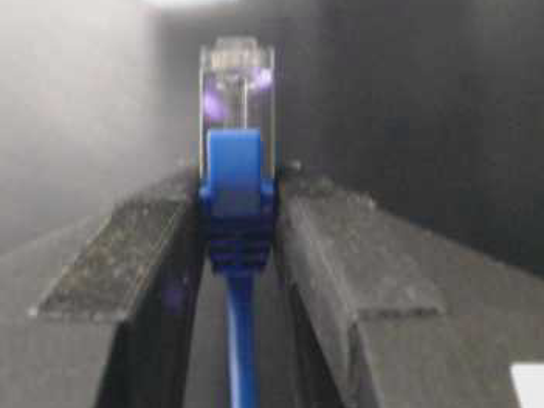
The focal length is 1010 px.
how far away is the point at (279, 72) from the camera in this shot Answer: 19.2 cm
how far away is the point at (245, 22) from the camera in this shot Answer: 19.4 cm
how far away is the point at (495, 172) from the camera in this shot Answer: 18.8 cm
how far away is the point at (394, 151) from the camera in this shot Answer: 18.9 cm
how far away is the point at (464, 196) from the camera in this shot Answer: 18.7 cm
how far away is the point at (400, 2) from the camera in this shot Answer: 19.4 cm
